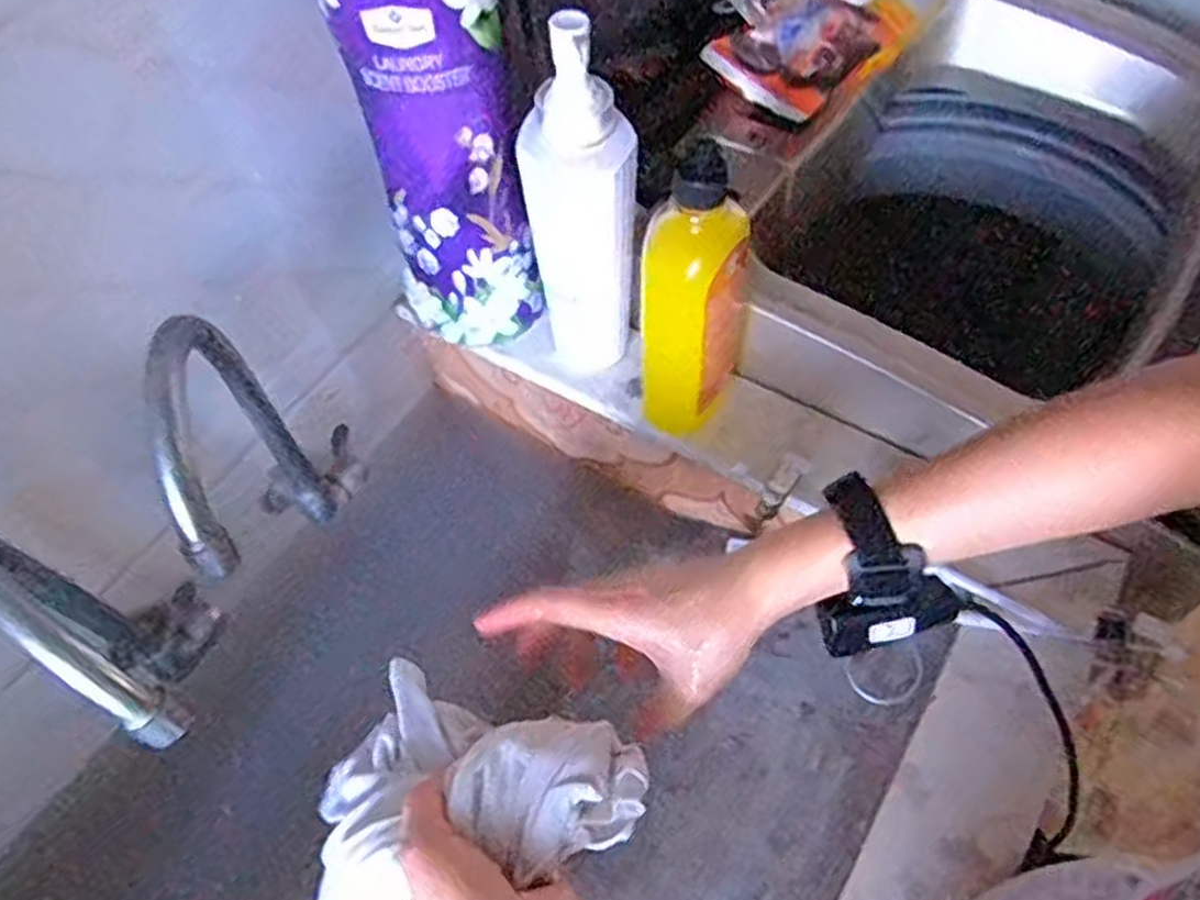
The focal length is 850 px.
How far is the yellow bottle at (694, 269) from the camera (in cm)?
54.9
